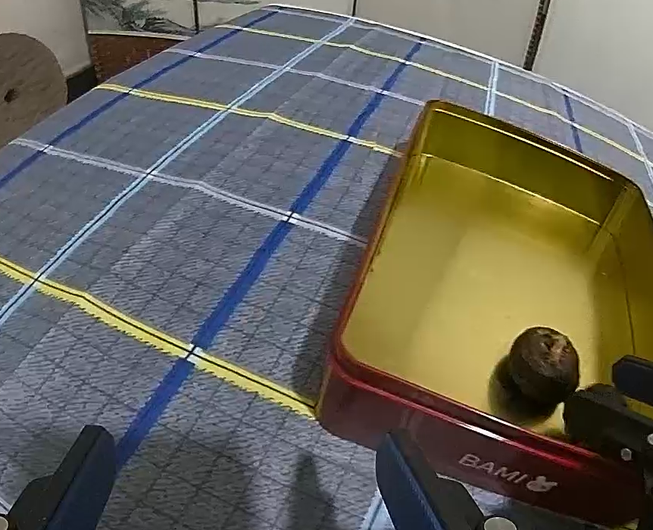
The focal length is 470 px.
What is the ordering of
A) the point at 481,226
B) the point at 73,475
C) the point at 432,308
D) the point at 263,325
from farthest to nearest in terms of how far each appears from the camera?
the point at 481,226, the point at 432,308, the point at 263,325, the point at 73,475

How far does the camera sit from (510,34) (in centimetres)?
84.3

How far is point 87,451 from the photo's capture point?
85 millimetres

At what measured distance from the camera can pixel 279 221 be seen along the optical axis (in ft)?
0.90

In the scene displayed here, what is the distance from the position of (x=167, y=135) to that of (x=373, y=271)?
0.19m

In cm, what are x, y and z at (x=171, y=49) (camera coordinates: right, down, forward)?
(-16.4, -25.0, 46.8)

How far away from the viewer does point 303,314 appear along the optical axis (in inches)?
8.95

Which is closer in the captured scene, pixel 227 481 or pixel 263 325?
pixel 227 481

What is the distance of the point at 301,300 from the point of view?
233mm

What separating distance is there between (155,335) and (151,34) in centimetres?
149.2

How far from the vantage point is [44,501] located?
6.7 centimetres

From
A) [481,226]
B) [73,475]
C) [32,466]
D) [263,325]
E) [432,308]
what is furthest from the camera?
[481,226]

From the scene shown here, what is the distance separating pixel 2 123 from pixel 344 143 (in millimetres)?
1391

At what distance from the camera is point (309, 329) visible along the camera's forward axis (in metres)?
0.22

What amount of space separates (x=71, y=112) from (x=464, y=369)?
1.213 ft

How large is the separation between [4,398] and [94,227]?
120 mm

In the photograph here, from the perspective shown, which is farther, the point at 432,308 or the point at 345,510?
the point at 432,308

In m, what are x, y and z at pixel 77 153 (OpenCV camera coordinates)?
(-0.182, -0.089, 0.307)

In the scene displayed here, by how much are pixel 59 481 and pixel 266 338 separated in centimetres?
14.3

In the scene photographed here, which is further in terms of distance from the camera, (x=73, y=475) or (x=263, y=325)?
(x=263, y=325)

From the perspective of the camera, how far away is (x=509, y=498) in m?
0.17

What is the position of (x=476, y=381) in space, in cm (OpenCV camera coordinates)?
(7.4, 5.4, 21.3)

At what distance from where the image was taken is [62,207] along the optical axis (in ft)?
0.86
